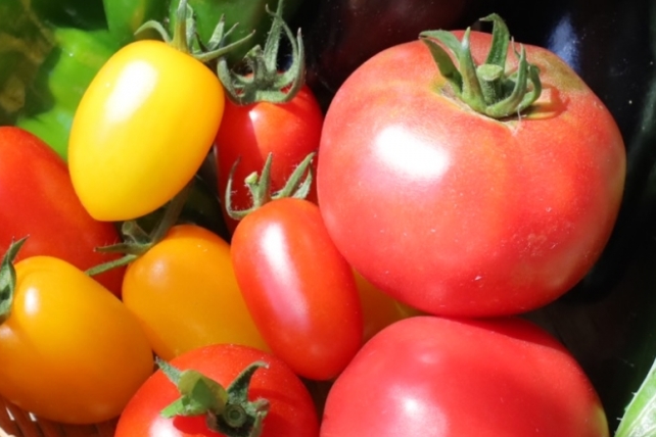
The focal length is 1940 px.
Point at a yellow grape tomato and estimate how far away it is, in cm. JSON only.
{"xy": [142, 130], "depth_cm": 45.0}
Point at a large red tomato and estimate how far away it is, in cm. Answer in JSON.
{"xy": [467, 184], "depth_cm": 41.4}
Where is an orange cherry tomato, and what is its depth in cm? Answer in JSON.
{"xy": [57, 343], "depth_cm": 44.1}
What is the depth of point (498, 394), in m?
0.423
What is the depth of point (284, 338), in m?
0.449
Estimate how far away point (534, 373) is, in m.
0.429
